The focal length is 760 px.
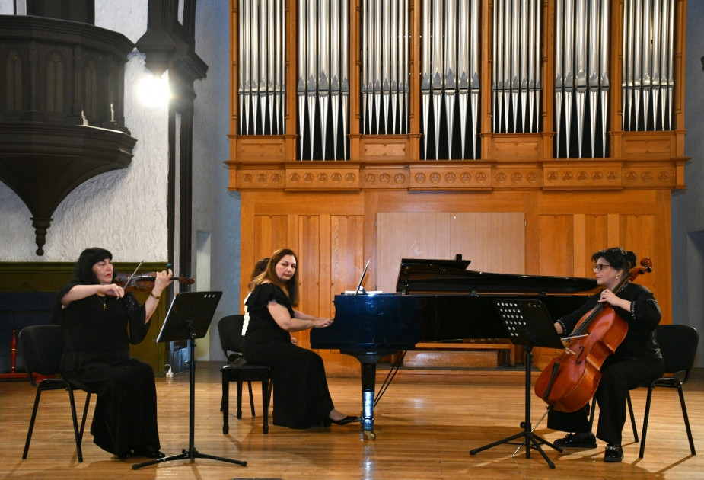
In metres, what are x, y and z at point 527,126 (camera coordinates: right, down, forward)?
(1.99, -1.29, 8.61)

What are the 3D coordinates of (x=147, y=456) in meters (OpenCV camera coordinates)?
(-1.22, 1.29, 4.55)

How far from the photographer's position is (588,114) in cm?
853

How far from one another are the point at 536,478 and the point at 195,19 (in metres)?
6.87

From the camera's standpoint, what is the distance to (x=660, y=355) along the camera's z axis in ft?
15.8

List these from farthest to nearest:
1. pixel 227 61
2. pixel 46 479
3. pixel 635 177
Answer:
pixel 227 61 → pixel 635 177 → pixel 46 479

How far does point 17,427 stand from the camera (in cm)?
551

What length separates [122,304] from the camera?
4.61m

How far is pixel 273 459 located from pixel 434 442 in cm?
113

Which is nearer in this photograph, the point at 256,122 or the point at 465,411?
the point at 465,411

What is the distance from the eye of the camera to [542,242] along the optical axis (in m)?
8.50

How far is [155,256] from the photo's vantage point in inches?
317

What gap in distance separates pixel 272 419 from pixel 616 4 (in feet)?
19.5

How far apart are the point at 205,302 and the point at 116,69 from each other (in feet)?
13.9

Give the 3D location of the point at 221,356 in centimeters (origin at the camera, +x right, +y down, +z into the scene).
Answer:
(-165, 147, 963)

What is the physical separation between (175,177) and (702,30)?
6.38 m

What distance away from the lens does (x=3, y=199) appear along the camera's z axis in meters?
8.02

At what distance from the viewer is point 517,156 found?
8523 mm

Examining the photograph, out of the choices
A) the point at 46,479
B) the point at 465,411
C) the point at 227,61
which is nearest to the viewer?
the point at 46,479

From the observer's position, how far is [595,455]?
4.68 m

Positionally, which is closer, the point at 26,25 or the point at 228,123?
the point at 26,25

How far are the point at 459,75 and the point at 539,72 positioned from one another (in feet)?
2.97

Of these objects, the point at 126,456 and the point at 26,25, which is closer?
the point at 126,456
